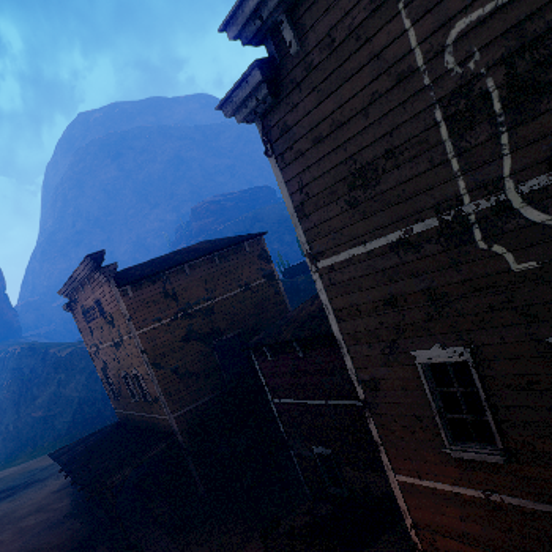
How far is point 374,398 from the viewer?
28.4ft

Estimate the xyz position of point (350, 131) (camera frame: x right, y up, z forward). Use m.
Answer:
(0.96, 1.87, 7.44)

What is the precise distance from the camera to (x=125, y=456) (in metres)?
21.4

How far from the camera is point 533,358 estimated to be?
6271mm

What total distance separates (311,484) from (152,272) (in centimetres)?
1132

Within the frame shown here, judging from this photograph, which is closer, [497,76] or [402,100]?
[497,76]

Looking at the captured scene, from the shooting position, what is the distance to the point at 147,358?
21233 mm

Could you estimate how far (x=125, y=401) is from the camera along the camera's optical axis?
26.5 m

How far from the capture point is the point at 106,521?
22521 mm

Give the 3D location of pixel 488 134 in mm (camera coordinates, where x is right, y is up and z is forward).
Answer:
(2200, 1420, 6007)

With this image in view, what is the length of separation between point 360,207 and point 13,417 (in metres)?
66.0

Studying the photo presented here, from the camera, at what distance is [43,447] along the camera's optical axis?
2173 inches

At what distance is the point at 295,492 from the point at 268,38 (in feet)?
59.6

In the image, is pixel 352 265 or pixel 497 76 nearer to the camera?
pixel 497 76

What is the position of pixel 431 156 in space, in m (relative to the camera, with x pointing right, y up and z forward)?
(1.80, 1.34, 6.61)

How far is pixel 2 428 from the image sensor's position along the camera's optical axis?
196ft

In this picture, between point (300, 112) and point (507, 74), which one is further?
point (300, 112)

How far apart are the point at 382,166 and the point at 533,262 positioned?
227 centimetres

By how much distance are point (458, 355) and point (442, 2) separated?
4073 millimetres

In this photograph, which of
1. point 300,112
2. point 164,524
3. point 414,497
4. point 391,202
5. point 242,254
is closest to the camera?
point 391,202

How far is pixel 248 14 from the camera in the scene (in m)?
7.87

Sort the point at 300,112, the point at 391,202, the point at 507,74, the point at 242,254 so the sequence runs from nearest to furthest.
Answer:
1. the point at 507,74
2. the point at 391,202
3. the point at 300,112
4. the point at 242,254

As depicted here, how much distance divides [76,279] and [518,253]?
74.6 feet
